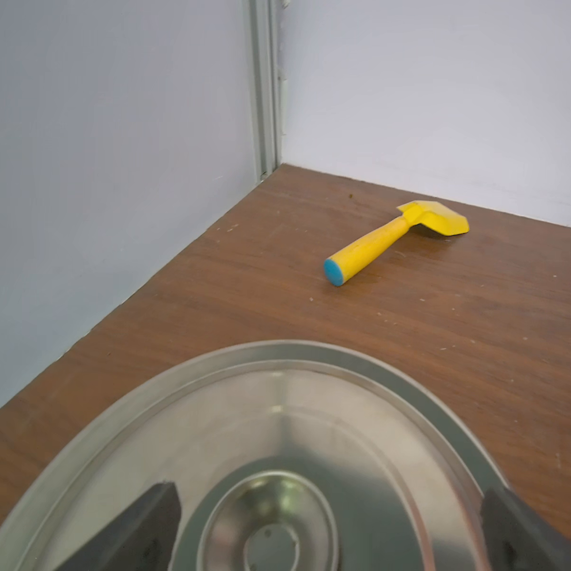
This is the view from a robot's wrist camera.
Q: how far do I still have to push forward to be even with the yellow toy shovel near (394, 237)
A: 29.7 centimeters
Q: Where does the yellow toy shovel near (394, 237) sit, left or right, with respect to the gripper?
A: right
